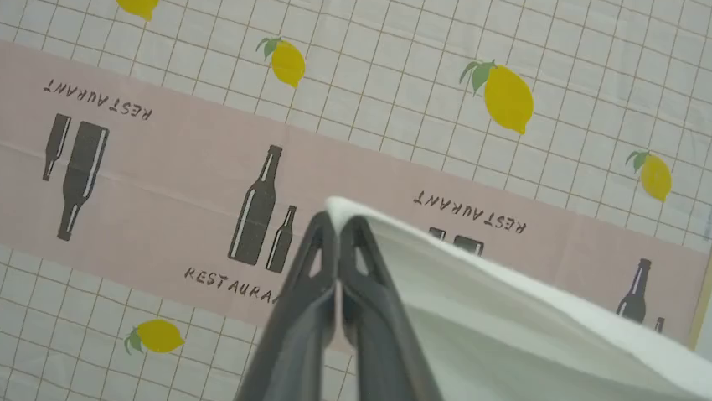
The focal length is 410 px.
Prompt: Could you tell me how far apart the spot at pixel column 27, row 77 and the spot at pixel column 88, row 56 really are?
[A] 5 centimeters
[B] 10 centimeters
Response: [B]

Prompt: I need to know if the spot at pixel column 54, row 99 is closer than 39 centimeters to the camera.
[A] No
[B] Yes
Response: [A]

Prompt: How far away from the viewer does the spot at pixel column 203, row 174 sit?
[A] 62 centimeters
[B] 122 centimeters
Response: [A]

